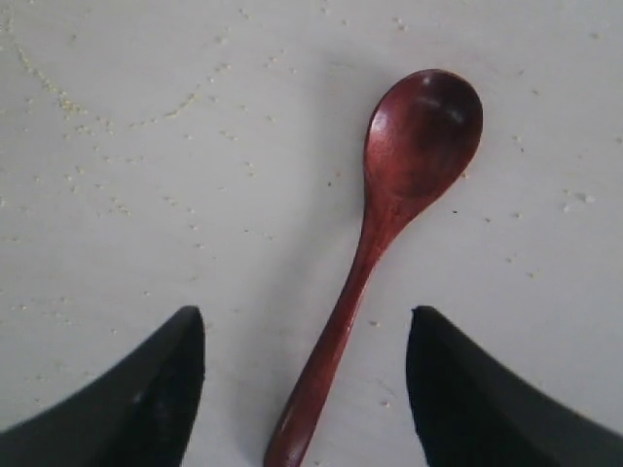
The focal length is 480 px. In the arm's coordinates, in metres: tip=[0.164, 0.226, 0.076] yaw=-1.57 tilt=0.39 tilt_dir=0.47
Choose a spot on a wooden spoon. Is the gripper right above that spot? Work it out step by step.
Wooden spoon: pixel (424, 128)
Spot straight below the gripper: (341, 288)
Offset right in the image ≈ 0.032 m
Offset up in the image ≈ 0.065 m
Image right, in the arm's axes = (cos(yaw), sin(yaw)) = (cos(-1.57), sin(-1.57)) = (0.001, -1.000)
Image up, in the arm's axes = (-sin(yaw), cos(yaw)) = (1.000, 0.001)
Move = offset right × image right + offset up × image up = 0.032 × (0.001, -1.000) + 0.065 × (1.000, 0.001) = (0.065, -0.032) m
New position = tip + move = (0.164, 0.226) + (0.065, -0.032) = (0.229, 0.194) m
Distance to move = √(0.065² + (-0.032)²) = 0.072 m
Lined up (within 0.02 m)? 0.072 ≥ 0.02, so no
